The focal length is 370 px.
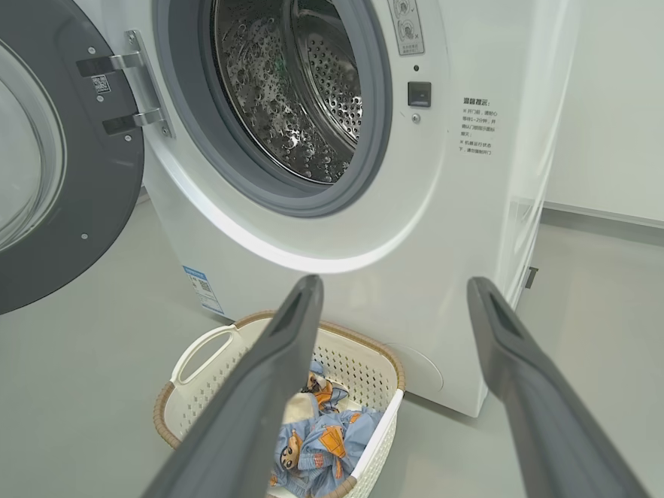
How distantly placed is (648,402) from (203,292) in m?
0.79

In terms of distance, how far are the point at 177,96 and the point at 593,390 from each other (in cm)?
74.7

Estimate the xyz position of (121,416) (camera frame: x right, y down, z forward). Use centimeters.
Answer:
(-33.9, 27.1, 63.1)

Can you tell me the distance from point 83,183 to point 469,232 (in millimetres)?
482

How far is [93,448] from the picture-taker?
58.9 cm

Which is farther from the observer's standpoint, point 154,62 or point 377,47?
point 154,62

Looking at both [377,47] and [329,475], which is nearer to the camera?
[377,47]

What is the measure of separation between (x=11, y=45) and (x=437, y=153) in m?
0.47

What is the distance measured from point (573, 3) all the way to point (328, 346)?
0.55 m

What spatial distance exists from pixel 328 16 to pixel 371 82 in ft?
1.31

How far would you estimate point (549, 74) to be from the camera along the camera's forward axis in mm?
353

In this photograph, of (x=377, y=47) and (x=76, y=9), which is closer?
(x=377, y=47)

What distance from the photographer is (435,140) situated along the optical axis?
33.2 cm

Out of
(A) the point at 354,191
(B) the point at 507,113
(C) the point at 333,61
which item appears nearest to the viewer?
(B) the point at 507,113

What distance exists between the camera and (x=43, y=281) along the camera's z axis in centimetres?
53.2

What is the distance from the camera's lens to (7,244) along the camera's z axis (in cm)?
49.6

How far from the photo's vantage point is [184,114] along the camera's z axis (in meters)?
0.50

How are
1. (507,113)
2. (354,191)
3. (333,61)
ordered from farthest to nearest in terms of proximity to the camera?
(333,61)
(354,191)
(507,113)

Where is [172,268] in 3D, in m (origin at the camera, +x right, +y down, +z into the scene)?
(-0.393, 0.049, 0.971)

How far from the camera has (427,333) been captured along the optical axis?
1.507 ft

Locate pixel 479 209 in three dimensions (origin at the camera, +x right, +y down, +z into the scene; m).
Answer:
(0.137, -0.037, 0.332)

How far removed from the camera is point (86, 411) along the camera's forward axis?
2.126 ft

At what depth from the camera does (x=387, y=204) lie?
40.6 centimetres
